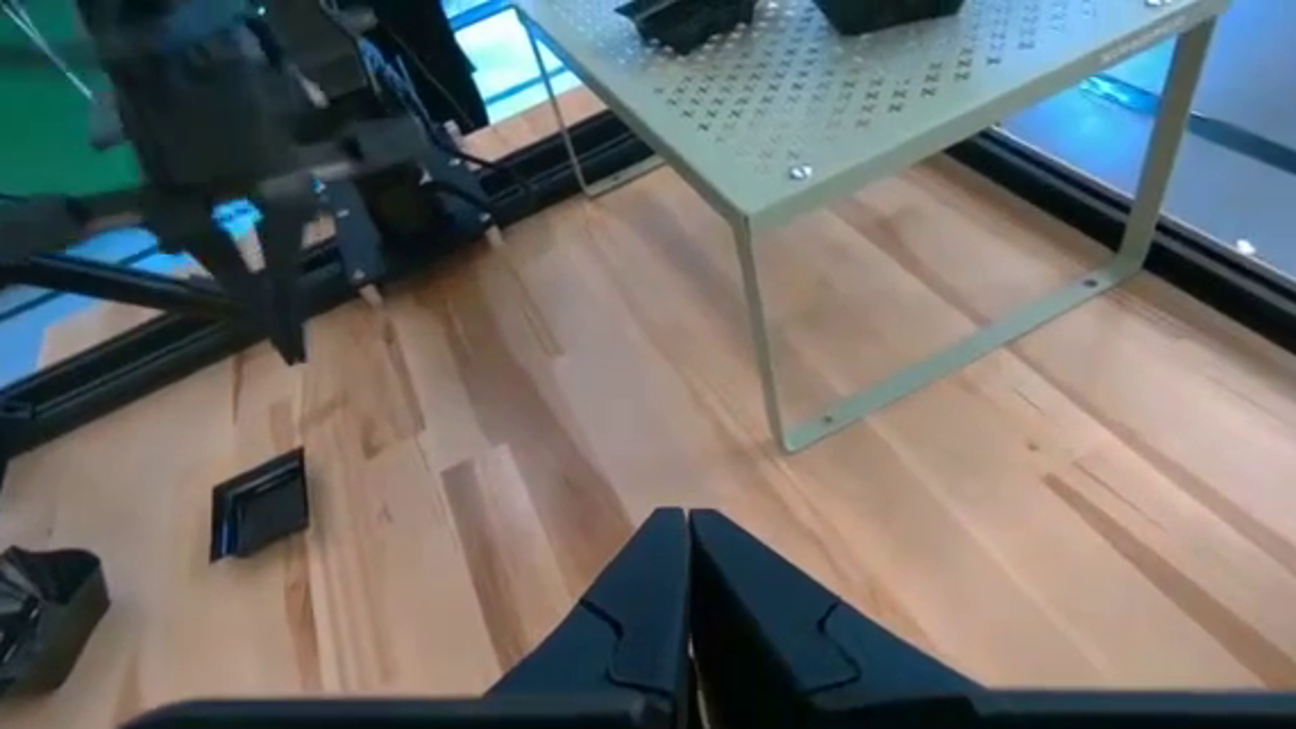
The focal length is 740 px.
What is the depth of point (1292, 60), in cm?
183.2
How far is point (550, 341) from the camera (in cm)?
49.3
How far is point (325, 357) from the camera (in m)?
0.54
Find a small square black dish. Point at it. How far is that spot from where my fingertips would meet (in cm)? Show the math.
Where the fingertips would meet: pixel (696, 533), depth: about 10.9 cm
Small square black dish: pixel (259, 500), depth: about 45.1 cm
Forward = object depth - fingertip depth = 45.1 - 10.9 = 34.2 cm
Right of the fingertips: about -23.6 cm
Down from the fingertips: about 3.9 cm
Distance = sqrt(forward^2 + right^2 + down^2) = sqrt(34.2^2 + (-23.6)^2 + 3.9^2) = 41.7 cm
